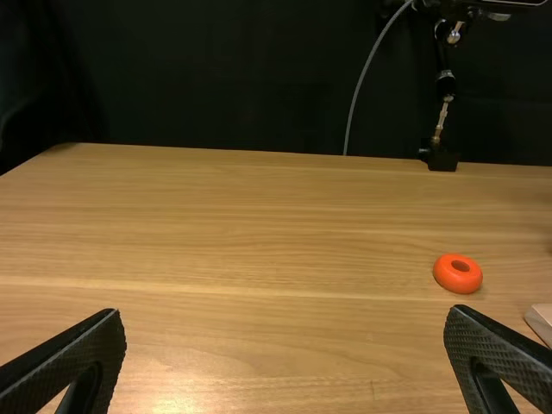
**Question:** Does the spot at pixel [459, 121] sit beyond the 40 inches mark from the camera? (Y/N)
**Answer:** N

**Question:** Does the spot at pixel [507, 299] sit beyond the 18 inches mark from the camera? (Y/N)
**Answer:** N

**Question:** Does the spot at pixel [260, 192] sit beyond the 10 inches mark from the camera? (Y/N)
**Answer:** Y

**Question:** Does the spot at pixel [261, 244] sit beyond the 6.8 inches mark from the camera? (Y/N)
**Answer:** Y

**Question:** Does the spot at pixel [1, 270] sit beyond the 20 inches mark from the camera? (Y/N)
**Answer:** N

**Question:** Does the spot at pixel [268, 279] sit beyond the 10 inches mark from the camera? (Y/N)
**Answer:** Y

